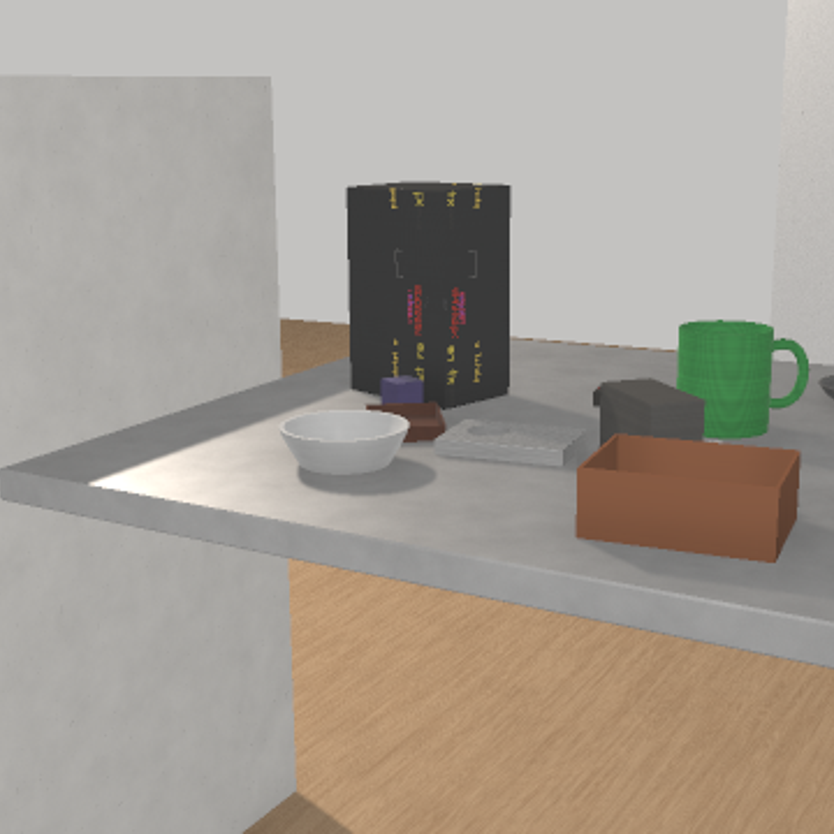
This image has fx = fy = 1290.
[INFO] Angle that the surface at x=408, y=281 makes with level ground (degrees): 90 deg
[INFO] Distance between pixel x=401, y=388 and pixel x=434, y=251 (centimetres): 14 centimeters
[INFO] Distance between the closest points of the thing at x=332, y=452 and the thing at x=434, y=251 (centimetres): 16 centimeters
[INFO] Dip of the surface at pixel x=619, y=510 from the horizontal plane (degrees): 90 deg
